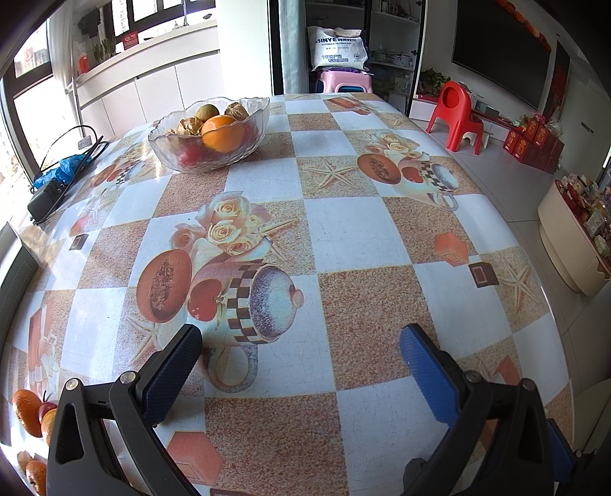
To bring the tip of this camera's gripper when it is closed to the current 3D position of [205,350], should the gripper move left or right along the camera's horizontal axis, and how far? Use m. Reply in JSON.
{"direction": "left", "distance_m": 0.048}

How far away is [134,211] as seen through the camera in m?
0.171

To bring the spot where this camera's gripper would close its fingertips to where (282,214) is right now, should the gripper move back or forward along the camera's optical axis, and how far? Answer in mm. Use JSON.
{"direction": "forward", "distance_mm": 32}

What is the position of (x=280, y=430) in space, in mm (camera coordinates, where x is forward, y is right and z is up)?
(86, -9, -77)

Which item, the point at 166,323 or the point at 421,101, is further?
the point at 421,101

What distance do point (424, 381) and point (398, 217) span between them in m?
0.118

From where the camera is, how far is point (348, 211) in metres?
0.164

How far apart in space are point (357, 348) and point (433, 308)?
0.052 meters

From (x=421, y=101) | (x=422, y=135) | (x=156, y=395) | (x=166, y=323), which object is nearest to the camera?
(x=156, y=395)

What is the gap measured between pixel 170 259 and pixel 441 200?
8.58 inches

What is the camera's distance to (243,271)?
13.5 cm

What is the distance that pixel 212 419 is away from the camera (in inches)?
3.42

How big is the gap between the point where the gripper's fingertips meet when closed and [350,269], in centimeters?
4.2

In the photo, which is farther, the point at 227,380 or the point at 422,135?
the point at 422,135

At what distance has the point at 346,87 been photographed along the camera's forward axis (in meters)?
1.091

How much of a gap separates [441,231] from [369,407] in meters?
0.133

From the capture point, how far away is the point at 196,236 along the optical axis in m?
0.152

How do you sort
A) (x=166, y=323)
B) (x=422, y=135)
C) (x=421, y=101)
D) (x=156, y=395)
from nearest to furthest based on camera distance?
1. (x=156, y=395)
2. (x=166, y=323)
3. (x=422, y=135)
4. (x=421, y=101)

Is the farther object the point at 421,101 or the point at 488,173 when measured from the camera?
the point at 421,101

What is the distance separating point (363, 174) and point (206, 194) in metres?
0.137

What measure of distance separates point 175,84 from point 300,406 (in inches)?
63.92

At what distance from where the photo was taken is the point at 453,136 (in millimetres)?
1304

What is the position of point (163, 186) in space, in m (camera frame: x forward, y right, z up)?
(0.191, -0.132, 0.071)

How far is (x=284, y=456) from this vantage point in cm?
7.8

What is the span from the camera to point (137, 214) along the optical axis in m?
0.169

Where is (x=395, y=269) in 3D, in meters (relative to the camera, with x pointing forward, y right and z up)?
(0.135, 0.058, -0.006)

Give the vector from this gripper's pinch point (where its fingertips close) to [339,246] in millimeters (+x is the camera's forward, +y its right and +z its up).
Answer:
(15, 25, 43)
